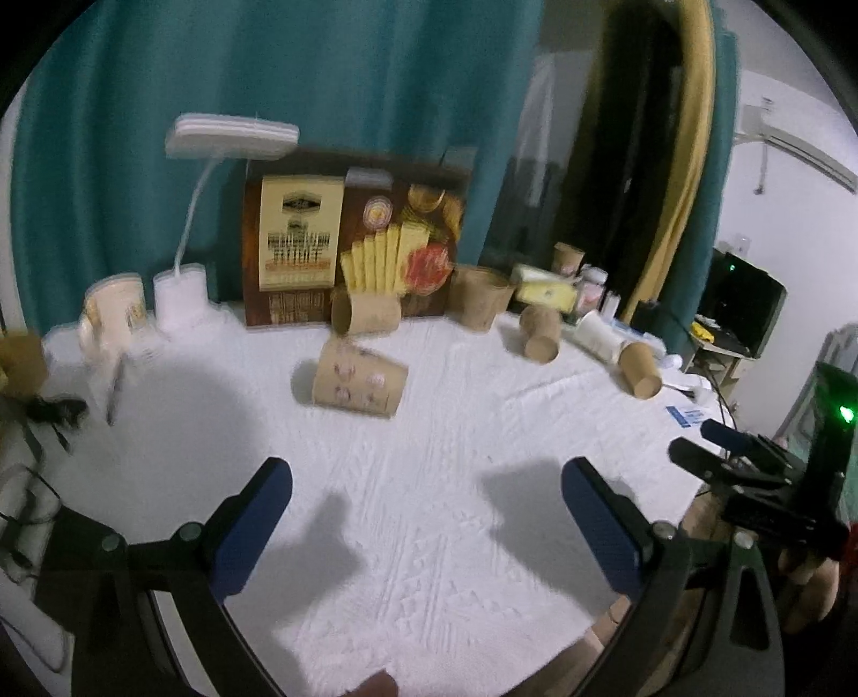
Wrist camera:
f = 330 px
[INFO] the cup @ (355, 378) grip opening: 8.3 centimetres.
[INFO] the desk lamp @ (213, 136) camera distance: 20.3 centimetres.
[INFO] camera depth of the cup @ (355, 378): 30.1 centimetres.
